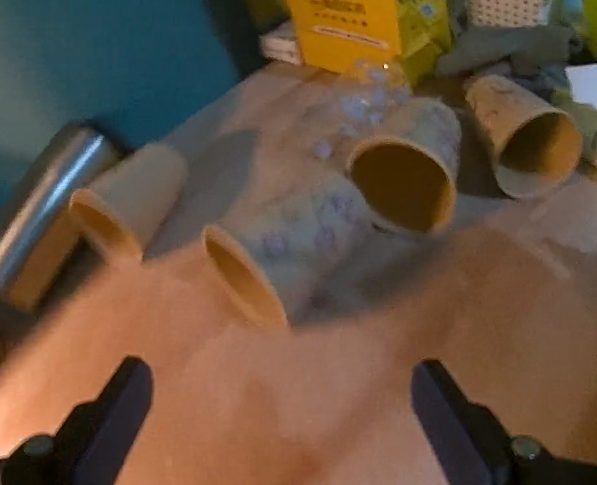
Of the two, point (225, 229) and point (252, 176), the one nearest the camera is point (225, 229).
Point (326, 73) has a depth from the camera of 43.2 cm.
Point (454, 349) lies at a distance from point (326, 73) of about 34.3 cm.
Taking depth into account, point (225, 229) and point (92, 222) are 15.5 cm apart.
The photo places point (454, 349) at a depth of 20.9 cm.
